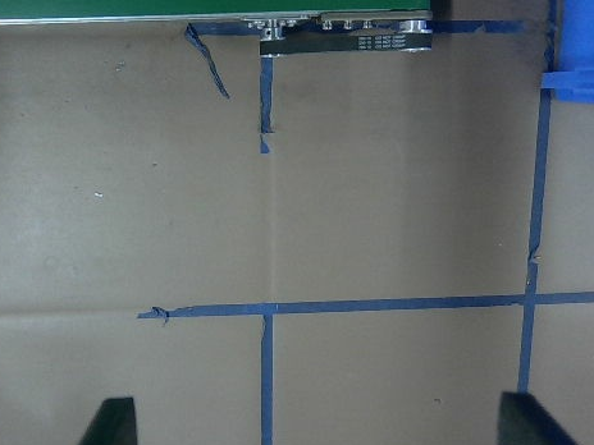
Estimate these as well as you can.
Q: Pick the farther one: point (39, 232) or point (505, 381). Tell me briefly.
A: Point (505, 381).
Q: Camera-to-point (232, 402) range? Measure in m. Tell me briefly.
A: Close to 0.550 metres.
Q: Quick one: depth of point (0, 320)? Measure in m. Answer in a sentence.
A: Point (0, 320) sits about 0.510 metres away.
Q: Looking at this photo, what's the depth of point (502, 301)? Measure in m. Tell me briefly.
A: Looks like 0.556 metres.
